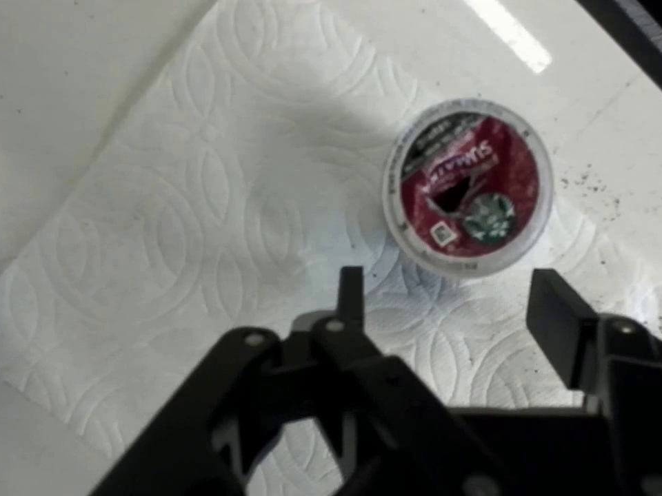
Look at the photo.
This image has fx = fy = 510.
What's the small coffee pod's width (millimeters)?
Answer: About 48 millimeters.
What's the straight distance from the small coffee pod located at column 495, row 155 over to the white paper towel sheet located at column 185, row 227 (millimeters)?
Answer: About 113 millimeters.
